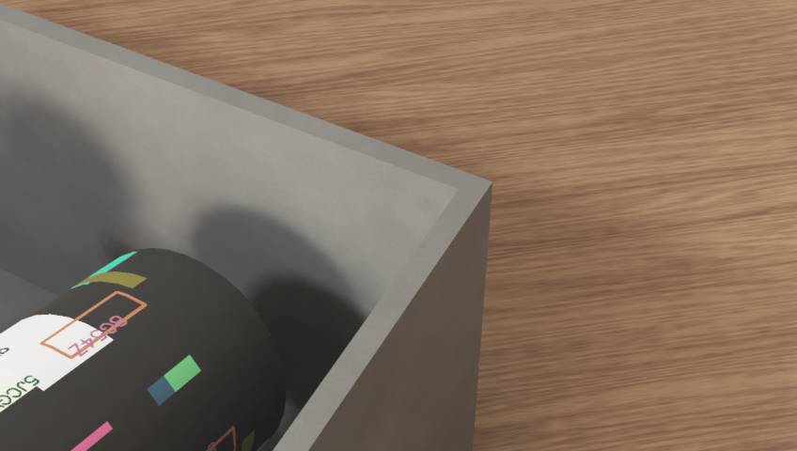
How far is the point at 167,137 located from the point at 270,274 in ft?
0.21

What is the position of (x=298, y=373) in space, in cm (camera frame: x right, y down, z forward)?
(-4.1, 6.1, 44.2)

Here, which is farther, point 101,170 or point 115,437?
point 101,170

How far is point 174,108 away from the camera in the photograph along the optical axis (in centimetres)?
36.2

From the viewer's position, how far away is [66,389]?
287mm

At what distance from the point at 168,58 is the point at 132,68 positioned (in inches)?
11.18

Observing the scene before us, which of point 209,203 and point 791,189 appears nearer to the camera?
point 209,203

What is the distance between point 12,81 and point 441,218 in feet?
0.61

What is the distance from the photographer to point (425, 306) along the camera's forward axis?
0.30m

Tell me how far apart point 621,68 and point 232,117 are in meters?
0.34

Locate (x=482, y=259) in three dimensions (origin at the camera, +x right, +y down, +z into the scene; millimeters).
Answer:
(27, 11, 341)

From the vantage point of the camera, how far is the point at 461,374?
369 millimetres

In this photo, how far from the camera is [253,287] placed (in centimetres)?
41.4

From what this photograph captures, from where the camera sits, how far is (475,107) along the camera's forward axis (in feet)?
1.97

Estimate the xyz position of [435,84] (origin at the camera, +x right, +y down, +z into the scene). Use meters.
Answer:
(0.021, -0.081, 0.616)

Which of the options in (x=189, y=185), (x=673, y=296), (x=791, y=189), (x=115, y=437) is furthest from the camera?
(x=791, y=189)

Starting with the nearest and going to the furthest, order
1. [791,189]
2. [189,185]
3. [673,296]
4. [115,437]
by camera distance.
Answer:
[115,437], [189,185], [673,296], [791,189]

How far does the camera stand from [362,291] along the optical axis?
1.244 ft

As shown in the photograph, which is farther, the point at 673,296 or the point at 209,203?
the point at 673,296

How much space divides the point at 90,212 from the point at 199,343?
142 mm

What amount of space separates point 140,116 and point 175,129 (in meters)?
0.01

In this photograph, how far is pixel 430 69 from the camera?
0.62m

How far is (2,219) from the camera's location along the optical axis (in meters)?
0.48
